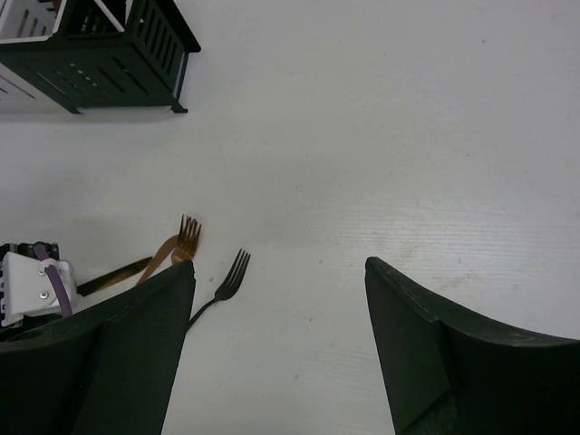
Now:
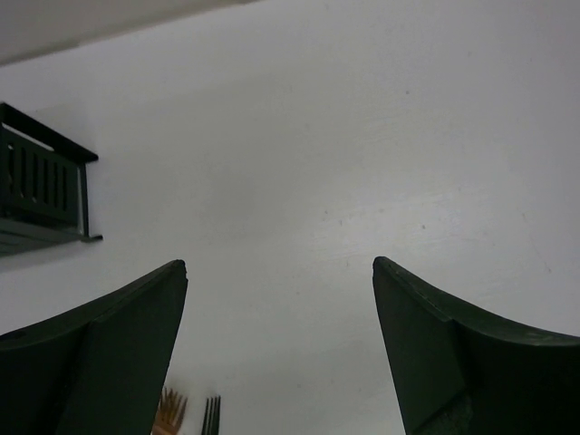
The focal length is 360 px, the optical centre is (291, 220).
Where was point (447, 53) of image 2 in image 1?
[531, 13]
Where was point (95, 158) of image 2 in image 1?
[198, 49]
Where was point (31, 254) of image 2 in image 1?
[128, 113]
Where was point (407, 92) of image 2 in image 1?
[482, 41]
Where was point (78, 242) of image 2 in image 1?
[169, 109]
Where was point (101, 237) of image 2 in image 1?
[186, 111]
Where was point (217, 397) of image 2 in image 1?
[248, 254]
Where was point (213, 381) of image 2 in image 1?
[248, 241]
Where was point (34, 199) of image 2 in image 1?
[151, 52]
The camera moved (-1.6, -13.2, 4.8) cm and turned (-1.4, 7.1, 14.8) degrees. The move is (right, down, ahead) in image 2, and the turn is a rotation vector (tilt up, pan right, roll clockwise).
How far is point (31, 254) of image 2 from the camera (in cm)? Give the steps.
In image 1: (128, 113)
Lens distortion: small
With the camera's turn undone = (128, 113) rotated by (1.4, -7.1, -14.8) degrees = (44, 150)
Disparity in y = 150 - 254 = -104 px
Pixels from centre = 150 - 220 = -70 px
Depth = (focal length * move down - pixels from centre * move ahead) / disparity = (360 * (-13.2) - (-70) * 4.8) / (-104) = (-4752 - (-336)) / (-104) = -4416 / (-104) = 42.5 cm
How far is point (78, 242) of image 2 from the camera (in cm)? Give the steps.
In image 1: (169, 109)
Lens distortion: small
With the camera's turn undone = (169, 109) rotated by (1.4, -7.1, -14.8) degrees = (88, 136)
Disparity in y = 136 - 242 = -106 px
Pixels from centre = 136 - 220 = -84 px
Depth = (focal length * move down - pixels from centre * move ahead) / disparity = (360 * (-13.2) - (-84) * 4.8) / (-106) = (-4752 - (-403.2)) / (-106) = -4348.8 / (-106) = 41.0 cm
